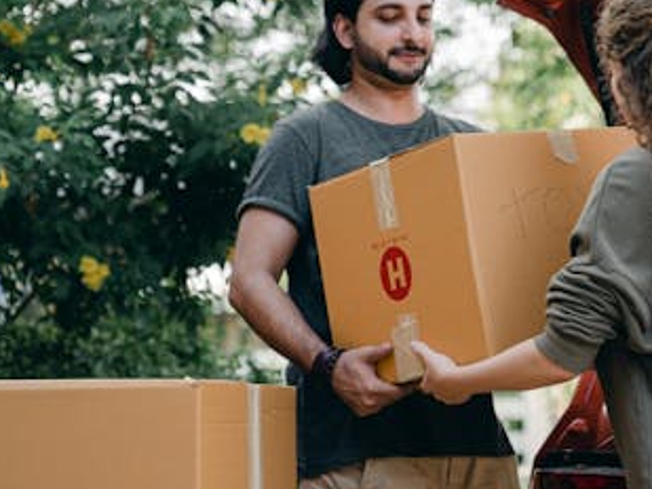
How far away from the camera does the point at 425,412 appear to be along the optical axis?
3370 millimetres

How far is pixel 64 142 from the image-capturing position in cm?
607

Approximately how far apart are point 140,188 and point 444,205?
11.4 ft

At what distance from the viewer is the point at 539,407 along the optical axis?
1901 cm

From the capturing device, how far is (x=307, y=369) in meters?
3.37

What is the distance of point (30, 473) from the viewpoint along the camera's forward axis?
9.47ft

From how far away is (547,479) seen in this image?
11.2 feet

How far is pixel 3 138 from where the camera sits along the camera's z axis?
5901 mm

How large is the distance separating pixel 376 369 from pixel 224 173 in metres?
3.05

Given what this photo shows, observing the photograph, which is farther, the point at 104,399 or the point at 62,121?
the point at 62,121

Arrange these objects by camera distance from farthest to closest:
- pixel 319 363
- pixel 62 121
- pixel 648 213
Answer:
pixel 62 121 → pixel 319 363 → pixel 648 213

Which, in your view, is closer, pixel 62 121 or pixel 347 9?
pixel 347 9

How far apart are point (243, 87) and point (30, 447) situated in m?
3.55

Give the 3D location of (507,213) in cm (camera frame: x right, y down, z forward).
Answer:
(30, -5, 303)

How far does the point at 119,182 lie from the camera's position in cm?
635

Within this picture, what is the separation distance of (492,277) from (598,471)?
0.54m

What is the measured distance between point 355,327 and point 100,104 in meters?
3.20

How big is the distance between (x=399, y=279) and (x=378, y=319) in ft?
0.37

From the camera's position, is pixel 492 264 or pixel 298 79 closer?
pixel 492 264

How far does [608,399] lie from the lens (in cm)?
279

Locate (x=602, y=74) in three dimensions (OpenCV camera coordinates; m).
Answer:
(0.55, -0.34, 3.66)

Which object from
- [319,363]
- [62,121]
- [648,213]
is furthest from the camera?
[62,121]

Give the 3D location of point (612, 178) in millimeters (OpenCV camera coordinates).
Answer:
(422, -98, 2697)
